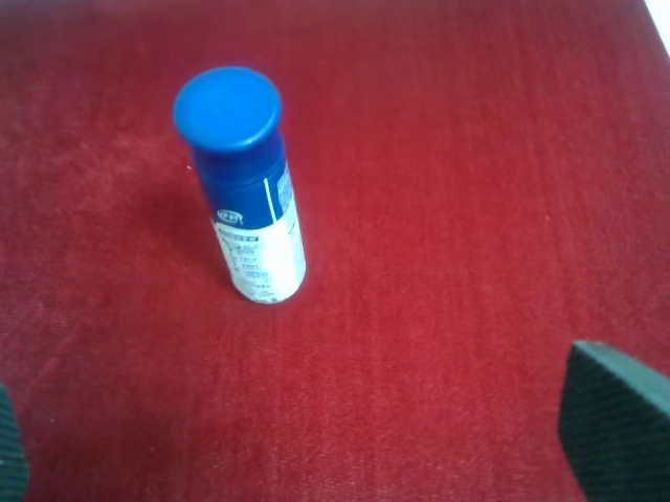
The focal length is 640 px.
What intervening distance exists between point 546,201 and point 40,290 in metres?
0.368

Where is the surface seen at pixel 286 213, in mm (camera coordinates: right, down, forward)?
(-30, -28, 352)

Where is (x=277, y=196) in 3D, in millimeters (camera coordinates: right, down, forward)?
(-33, -35, 332)

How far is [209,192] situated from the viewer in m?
0.320

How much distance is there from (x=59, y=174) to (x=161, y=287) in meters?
0.131

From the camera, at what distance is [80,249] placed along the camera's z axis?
462 mm

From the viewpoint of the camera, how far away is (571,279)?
1.480 ft

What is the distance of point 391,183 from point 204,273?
15.5 centimetres

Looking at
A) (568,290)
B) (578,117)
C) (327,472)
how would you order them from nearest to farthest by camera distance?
(327,472)
(568,290)
(578,117)

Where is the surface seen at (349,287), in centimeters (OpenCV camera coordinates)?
(0.5, 1.6, 44.8)

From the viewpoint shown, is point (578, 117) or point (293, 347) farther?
point (578, 117)

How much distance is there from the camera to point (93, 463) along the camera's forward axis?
1.293 ft

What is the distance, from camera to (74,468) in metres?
0.393

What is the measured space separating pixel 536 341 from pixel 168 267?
0.849 feet

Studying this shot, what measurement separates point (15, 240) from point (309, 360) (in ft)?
0.760

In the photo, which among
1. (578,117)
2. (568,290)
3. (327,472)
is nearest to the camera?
(327,472)

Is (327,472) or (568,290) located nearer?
(327,472)

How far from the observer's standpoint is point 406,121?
0.517 meters

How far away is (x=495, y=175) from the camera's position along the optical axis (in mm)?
492

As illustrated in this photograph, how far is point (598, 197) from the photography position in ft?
1.584

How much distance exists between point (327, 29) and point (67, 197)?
260 mm

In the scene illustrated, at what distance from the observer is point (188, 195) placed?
1.588ft

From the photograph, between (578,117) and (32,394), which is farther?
(578,117)
